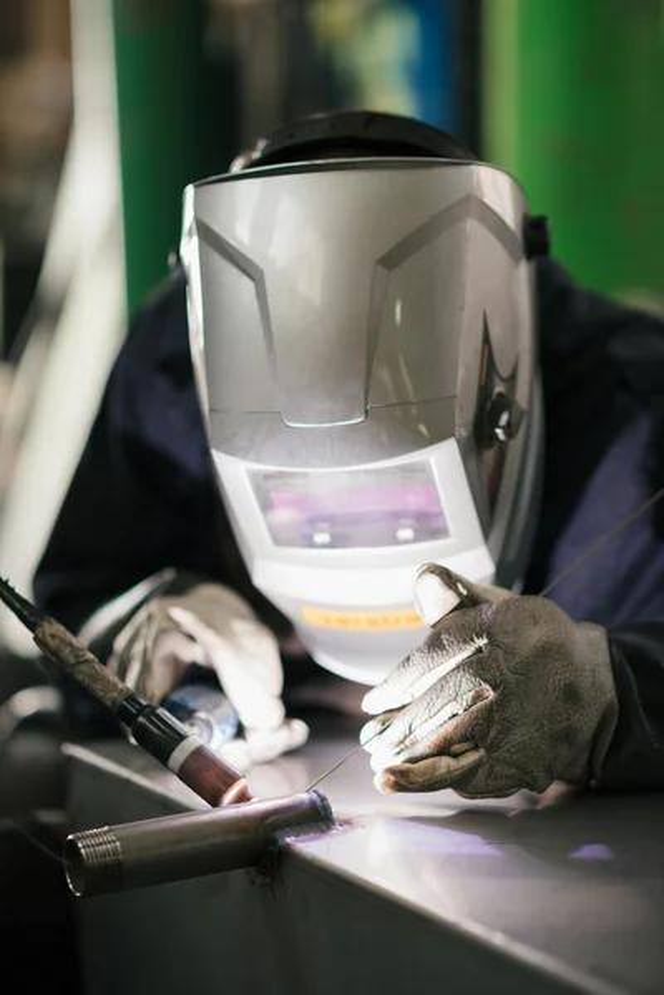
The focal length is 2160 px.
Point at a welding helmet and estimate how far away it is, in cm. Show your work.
Position in the image: (366, 370)
Edges: (351, 111), (385, 674)
Apparent size = √((385 - 351)² + (674 - 111)²) = 564 px
True size ≈ 32.7 cm
Distance from the camera = focal length · true size / apparent size = 2160 · 32.7 / 564 = 125.2 cm
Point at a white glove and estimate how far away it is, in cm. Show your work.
Position in the image: (493, 697)
Edges: (367, 723), (610, 670)
Apparent size = √((610 - 367)² + (723 - 670)²) = 249 px
True size ≈ 13.5 cm
Distance from the camera = focal length · true size / apparent size = 2160 · 13.5 / 249 = 117.1 cm
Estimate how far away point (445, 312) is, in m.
1.239
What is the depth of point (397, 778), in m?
1.142
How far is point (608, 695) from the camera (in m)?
1.200
